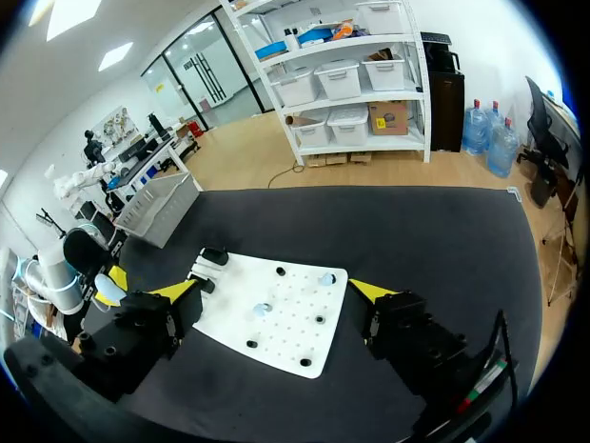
For this image, determine the depth of point (174, 366). [centimetres] No need to be exact. 24
How far is point (207, 151) from where the picture was taken? [centimetres] No need to be exact. 300
Next: point (409, 127) or point (186, 236), which is closer to the camera? point (186, 236)
